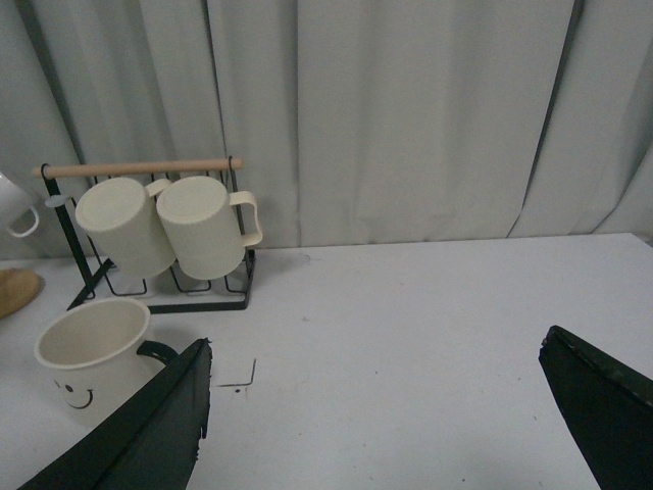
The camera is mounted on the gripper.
How far is point x=388, y=247 beyond point x=440, y=469 as seen from the camera? In centimetres, please. Answer: 31.6
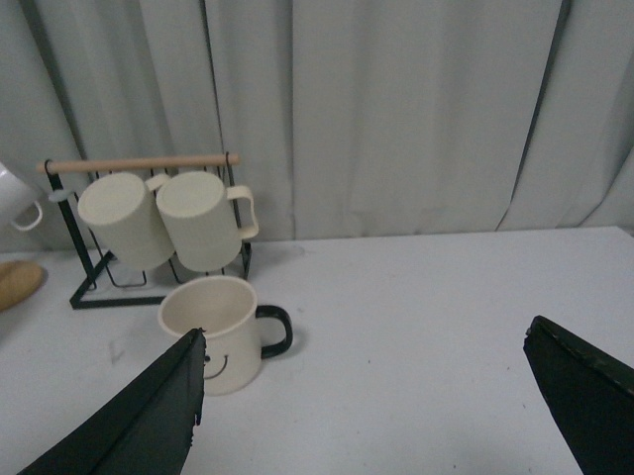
How far is point x=469, y=230 beyond point x=206, y=165 as seen from the camera? In centimetres, please. Answer: 17.4
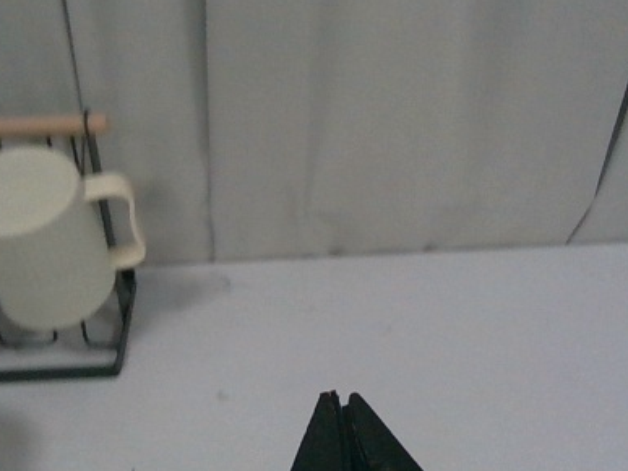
How far is point x=25, y=80 beyond point x=17, y=298 as seen from the camera? In centimetres, please. Answer: 6.6
